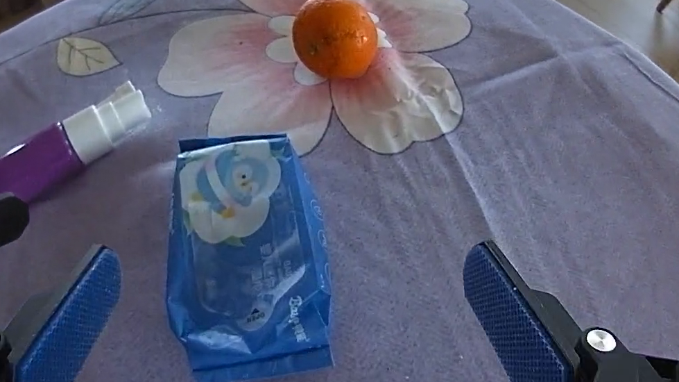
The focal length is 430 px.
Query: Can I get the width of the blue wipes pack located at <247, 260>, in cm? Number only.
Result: 5.0
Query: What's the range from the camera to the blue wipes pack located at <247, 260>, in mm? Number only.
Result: 126
